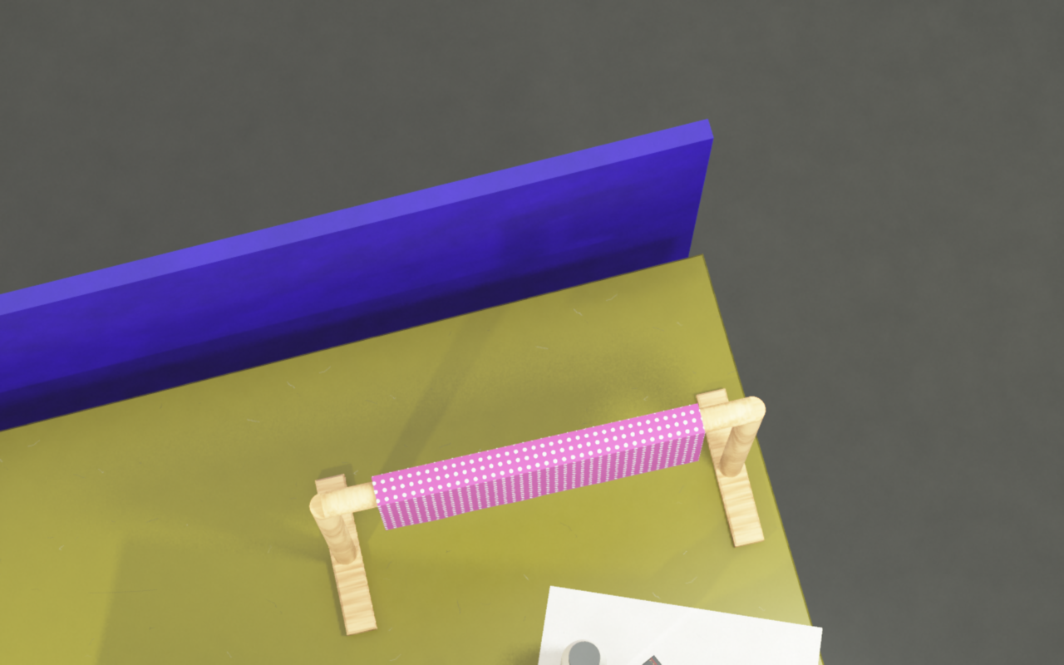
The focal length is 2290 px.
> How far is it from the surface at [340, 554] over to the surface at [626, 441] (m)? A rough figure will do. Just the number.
0.3
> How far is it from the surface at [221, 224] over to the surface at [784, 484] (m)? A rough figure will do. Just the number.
0.9
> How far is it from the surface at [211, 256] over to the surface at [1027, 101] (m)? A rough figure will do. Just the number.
1.5
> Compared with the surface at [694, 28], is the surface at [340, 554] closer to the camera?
Yep
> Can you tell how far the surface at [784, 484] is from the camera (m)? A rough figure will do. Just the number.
3.1
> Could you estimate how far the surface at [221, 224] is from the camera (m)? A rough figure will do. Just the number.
3.2
